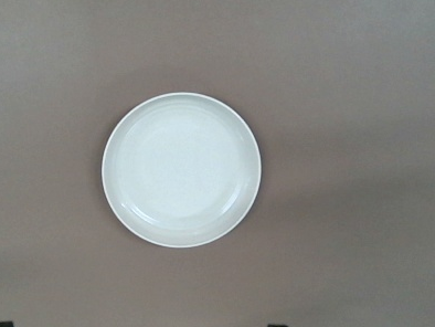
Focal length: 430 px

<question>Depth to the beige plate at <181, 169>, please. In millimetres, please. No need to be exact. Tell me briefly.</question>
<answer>549mm.</answer>
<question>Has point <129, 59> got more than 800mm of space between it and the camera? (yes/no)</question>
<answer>no</answer>
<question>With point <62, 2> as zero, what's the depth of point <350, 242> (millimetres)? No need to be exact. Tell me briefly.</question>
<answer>by 118mm</answer>
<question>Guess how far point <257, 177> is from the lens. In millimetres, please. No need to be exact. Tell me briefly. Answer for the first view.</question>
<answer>548mm from the camera.</answer>
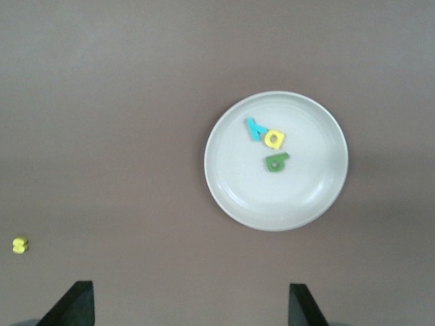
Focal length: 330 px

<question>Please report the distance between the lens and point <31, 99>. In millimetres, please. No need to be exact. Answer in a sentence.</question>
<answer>It's about 483mm away.</answer>
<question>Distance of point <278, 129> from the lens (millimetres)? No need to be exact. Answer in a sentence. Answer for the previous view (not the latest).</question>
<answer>The camera is 561mm from point <278, 129>.</answer>
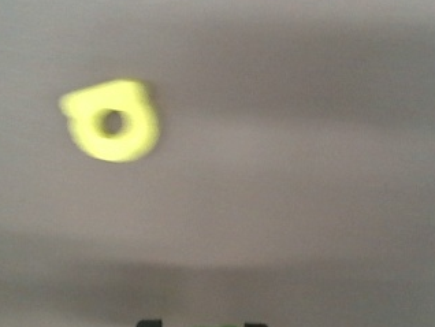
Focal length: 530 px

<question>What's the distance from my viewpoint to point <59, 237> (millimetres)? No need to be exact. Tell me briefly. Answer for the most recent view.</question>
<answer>195mm.</answer>
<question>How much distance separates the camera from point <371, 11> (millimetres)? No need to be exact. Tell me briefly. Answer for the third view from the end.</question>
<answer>Depth: 546mm.</answer>
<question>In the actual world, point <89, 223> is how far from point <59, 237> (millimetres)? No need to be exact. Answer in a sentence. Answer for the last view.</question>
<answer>I get 13mm.</answer>
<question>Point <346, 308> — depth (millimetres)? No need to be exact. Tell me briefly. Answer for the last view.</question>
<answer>204mm, roughly.</answer>
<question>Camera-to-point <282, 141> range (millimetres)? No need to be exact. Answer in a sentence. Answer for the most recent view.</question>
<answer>Its depth is about 182mm.</answer>
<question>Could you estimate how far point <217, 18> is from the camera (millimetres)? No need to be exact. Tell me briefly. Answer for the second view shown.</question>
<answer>Approximately 444mm.</answer>
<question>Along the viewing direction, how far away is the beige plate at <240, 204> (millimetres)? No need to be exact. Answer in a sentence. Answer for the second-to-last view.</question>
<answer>Its depth is about 491mm.</answer>
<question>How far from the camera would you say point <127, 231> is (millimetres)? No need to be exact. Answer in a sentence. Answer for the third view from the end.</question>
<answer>That's 562mm.</answer>
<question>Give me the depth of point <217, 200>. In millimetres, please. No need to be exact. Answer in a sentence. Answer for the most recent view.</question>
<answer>Point <217, 200> sits about 189mm away.</answer>
